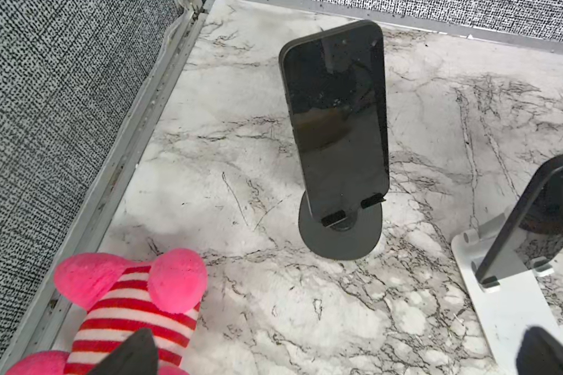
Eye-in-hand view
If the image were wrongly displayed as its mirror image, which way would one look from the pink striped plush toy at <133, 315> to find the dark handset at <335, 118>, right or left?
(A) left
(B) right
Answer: (A)
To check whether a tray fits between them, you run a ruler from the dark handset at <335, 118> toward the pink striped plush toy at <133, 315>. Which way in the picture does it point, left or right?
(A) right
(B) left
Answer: (B)
